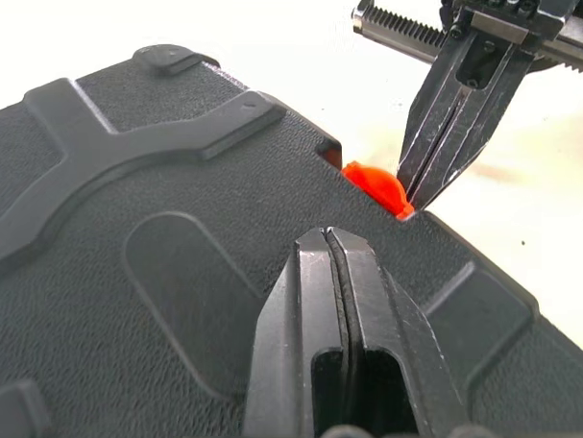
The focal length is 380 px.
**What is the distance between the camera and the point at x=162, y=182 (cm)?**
The distance from the camera to the point at x=162, y=182 is 12.8 cm.

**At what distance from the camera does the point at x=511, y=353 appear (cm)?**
From the viewpoint of this photo, the point at x=511, y=353 is 9.8 cm away.

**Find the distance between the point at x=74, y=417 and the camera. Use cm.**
Looking through the camera, the point at x=74, y=417 is about 8.8 cm away.

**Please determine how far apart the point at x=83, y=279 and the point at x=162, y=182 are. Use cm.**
A string stretched from the point at x=83, y=279 to the point at x=162, y=182 would measure 3.9 cm.

